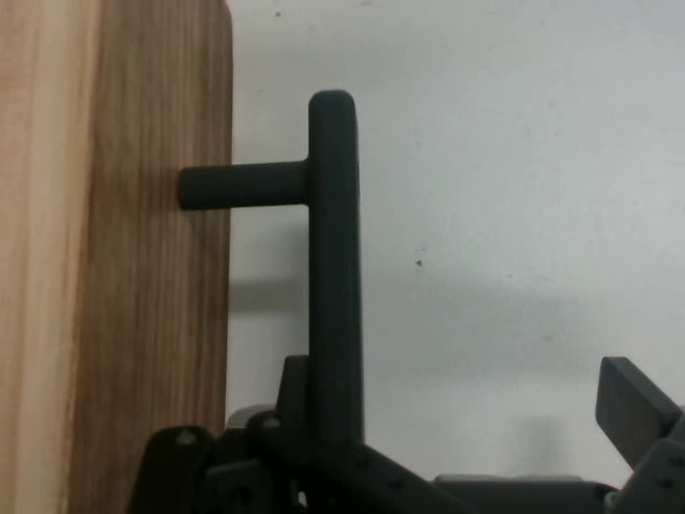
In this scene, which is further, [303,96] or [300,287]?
[303,96]

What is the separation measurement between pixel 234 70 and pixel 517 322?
165 millimetres

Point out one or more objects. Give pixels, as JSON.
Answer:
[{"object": "handle", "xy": [333, 268]}]

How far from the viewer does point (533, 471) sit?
0.773 ft

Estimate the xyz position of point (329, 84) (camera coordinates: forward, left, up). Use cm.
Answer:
(28.4, 0.6, 7.6)

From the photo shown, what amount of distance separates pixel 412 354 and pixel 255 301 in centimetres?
6.7

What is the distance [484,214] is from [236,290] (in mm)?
106

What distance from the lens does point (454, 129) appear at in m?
0.271

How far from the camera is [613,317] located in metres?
0.244

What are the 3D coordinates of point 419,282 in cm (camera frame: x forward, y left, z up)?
(25.8, -3.0, -1.0)

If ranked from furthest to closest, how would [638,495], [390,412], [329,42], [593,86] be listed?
[329,42]
[593,86]
[390,412]
[638,495]

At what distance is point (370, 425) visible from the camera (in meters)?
0.247

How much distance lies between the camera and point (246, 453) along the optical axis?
0.419 feet

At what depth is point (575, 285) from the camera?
9.81 inches

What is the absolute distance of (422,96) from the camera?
0.276 metres

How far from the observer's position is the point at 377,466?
10.7 centimetres

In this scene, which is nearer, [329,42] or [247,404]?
[247,404]

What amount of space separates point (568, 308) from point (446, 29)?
5.12 inches
